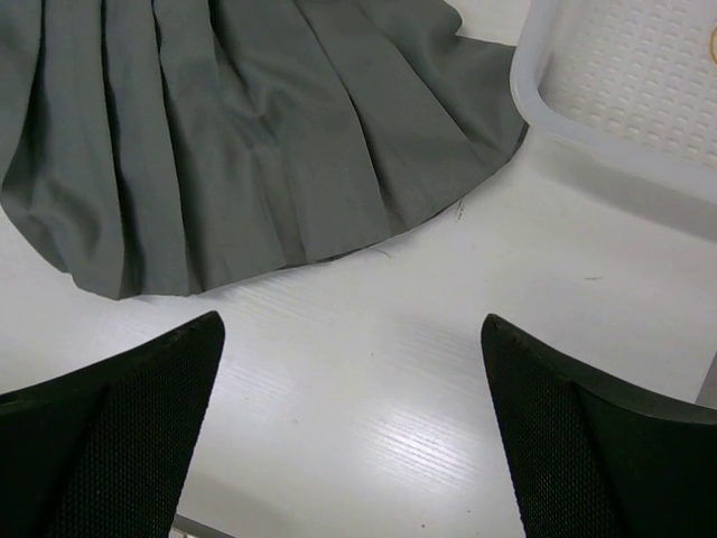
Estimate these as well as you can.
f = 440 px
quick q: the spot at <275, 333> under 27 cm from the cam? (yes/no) No
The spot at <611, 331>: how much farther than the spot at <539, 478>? 25.7 cm
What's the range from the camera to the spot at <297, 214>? 34.6 cm
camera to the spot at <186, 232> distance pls 34.4 cm
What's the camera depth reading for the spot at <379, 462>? 37.2 cm
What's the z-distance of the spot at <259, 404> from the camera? 37.7 cm
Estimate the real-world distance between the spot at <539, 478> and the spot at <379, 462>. 30.1 cm
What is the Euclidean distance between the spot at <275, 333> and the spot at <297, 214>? 10.4 cm
